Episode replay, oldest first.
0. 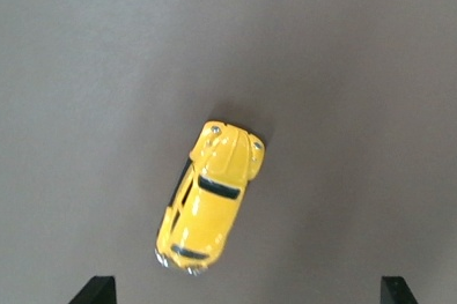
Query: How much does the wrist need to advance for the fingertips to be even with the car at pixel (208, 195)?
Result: 13.4 cm
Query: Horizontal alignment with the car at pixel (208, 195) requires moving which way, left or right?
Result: left
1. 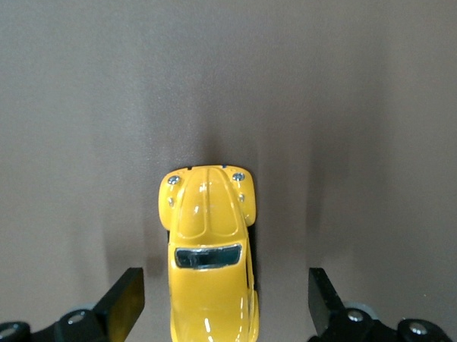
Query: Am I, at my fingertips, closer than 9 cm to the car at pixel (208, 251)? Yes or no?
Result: yes
